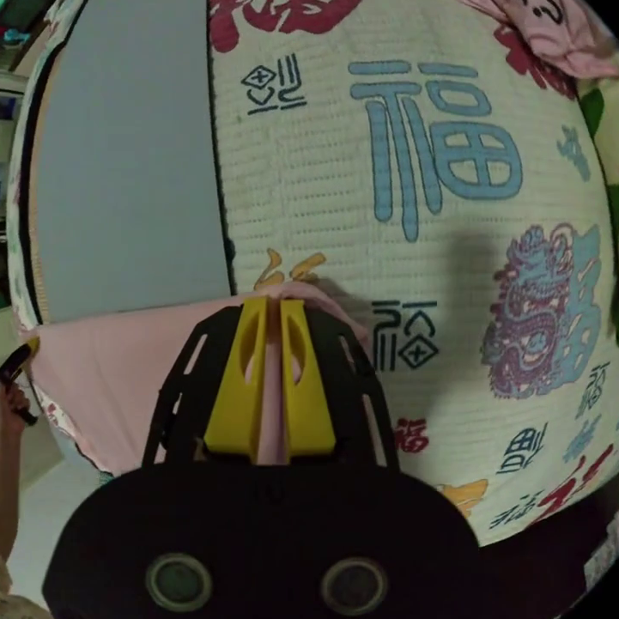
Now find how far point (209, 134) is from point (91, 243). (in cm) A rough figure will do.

20 centimetres

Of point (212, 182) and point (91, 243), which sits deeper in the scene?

point (91, 243)

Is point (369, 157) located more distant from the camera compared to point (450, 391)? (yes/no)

no

